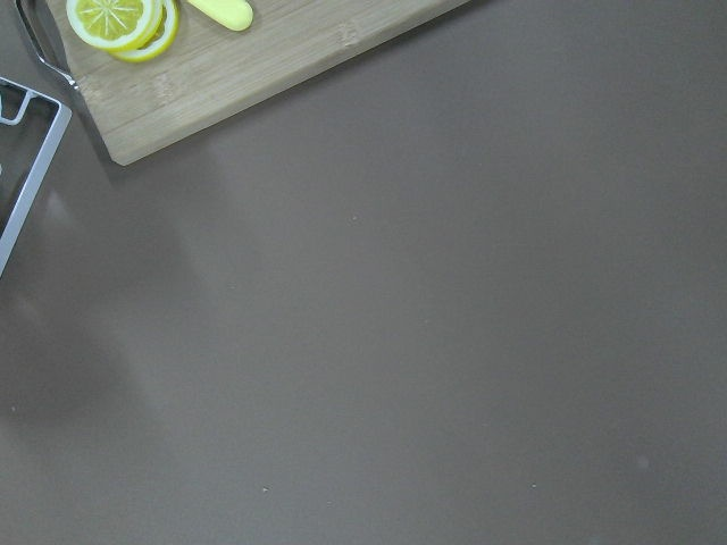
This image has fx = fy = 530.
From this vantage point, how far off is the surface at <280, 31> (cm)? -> That's 36.7 cm.
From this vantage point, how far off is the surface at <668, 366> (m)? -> 0.371 m.
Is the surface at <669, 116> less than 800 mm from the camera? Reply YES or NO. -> YES.
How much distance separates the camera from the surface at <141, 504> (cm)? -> About 36.8 cm from the camera.
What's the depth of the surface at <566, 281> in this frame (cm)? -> Maybe 37.4 cm.
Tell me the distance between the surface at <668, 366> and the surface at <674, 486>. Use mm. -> Best guess: 84 mm.
